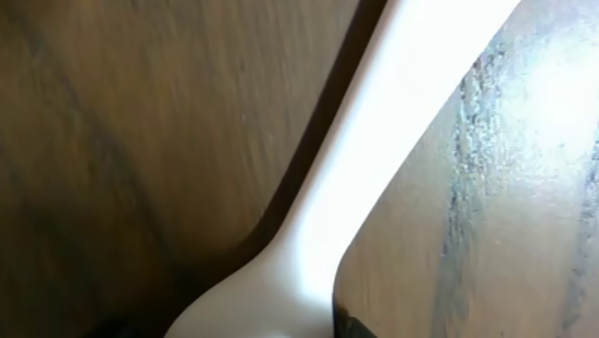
[request] What is the depth value of the spot at pixel (474,26)?
[reply] About 0.075 meters from the camera.
[request] What is the depth value of the white plastic utensil at (399,105)?
[reply] About 0.078 meters from the camera.
[request] What is the depth value of the spot at pixel (460,32)?
[reply] About 0.075 meters from the camera.
